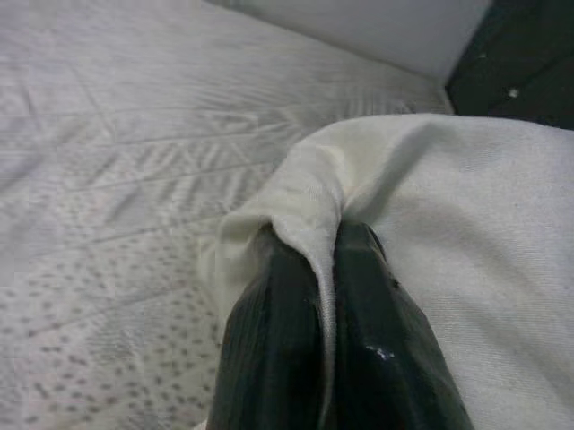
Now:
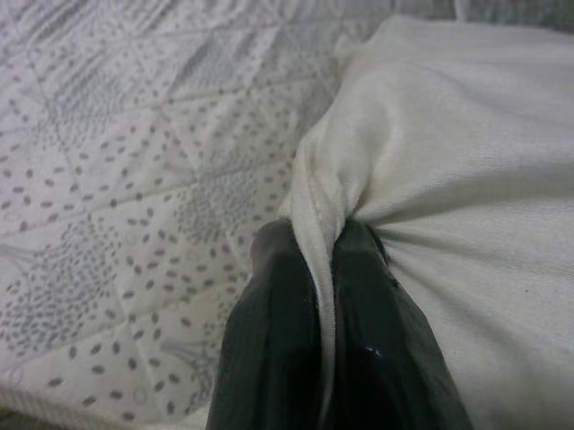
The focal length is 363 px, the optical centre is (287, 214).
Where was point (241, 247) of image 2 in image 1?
[146, 364]
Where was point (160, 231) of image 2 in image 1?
[72, 355]
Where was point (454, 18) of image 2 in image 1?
hidden
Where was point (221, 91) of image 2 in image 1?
[141, 230]
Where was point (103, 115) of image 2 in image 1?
[34, 256]
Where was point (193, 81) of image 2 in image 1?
[118, 223]
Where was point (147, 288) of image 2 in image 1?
[51, 411]
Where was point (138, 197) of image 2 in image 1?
[56, 326]
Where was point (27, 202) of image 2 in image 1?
out of view
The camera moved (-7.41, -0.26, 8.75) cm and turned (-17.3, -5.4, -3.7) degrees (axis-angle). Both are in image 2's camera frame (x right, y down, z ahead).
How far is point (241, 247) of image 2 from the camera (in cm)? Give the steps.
Match in image 1: (146, 364)
Lens distortion: small
Without the rotation = (146, 364) rotated by (17.3, 5.4, 3.7) degrees = (187, 237)
Parallax in x = 187 − 241 = -54 px
Pixels from centre = 187 − 287 = -100 px
Depth = (focal length × move right − pixels from centre × move ahead) ÷ parallax = (363 × (-7.41) − (-100) × 8.75) ÷ (-54) = (-2689.83 − (-875)) ÷ (-54) = -1814.83 ÷ (-54) = 33.6 cm
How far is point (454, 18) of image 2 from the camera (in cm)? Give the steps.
Match in image 1: hidden, so can't triangulate
Estimated depth ≈ 58.5 cm
